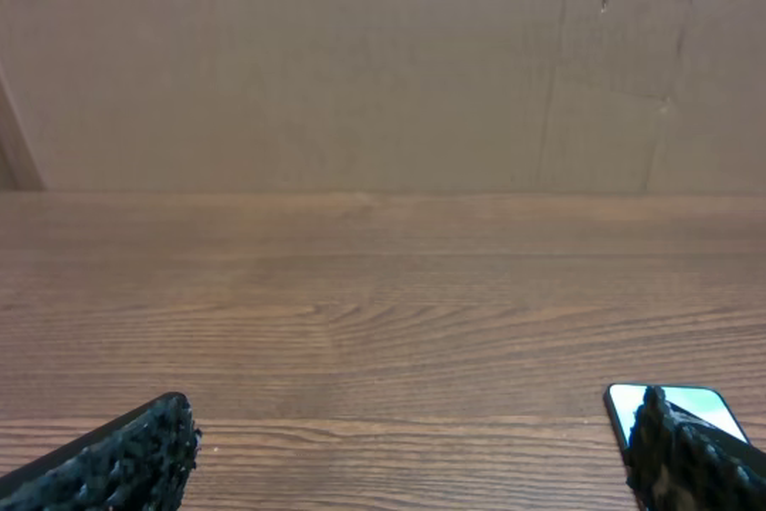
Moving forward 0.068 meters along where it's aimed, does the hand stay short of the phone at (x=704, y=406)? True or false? True.
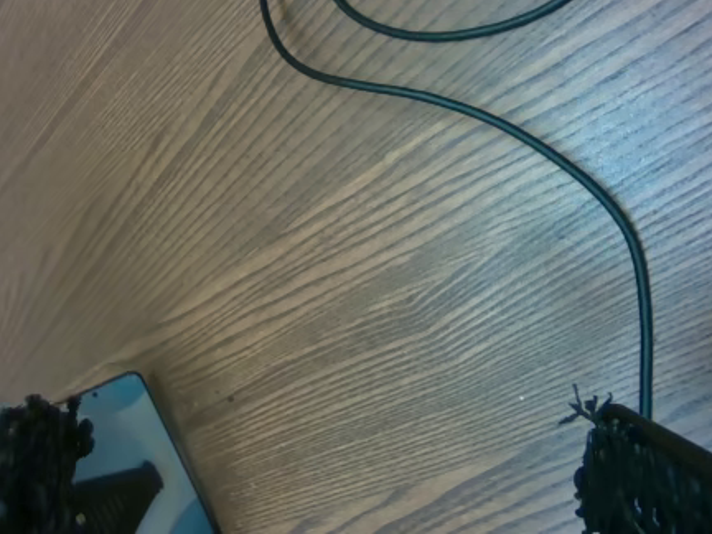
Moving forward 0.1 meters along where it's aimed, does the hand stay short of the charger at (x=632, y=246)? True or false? True.
